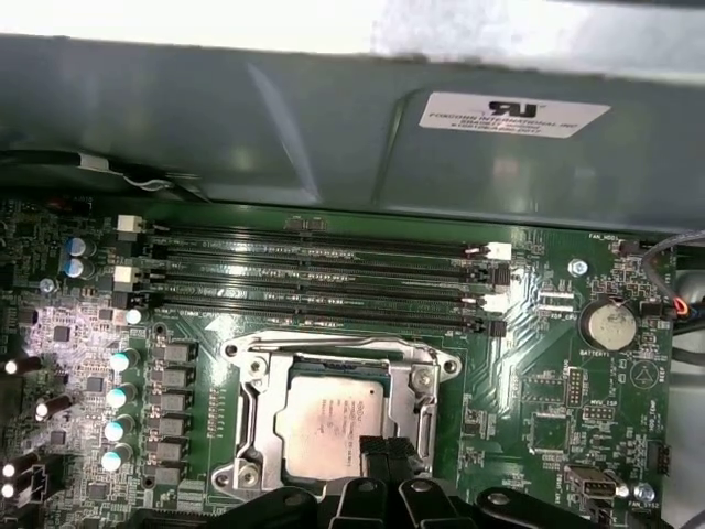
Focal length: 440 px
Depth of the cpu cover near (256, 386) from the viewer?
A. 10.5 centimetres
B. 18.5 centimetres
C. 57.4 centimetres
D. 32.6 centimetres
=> B
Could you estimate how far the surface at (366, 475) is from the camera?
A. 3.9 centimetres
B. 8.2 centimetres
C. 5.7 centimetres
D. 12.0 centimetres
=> D
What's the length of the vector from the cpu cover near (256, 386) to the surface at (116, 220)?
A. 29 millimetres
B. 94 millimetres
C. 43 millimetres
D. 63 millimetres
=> B
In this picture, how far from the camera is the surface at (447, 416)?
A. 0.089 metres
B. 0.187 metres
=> B
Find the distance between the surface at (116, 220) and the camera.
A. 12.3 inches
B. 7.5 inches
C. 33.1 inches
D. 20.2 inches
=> B
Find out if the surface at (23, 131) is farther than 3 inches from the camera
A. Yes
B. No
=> A
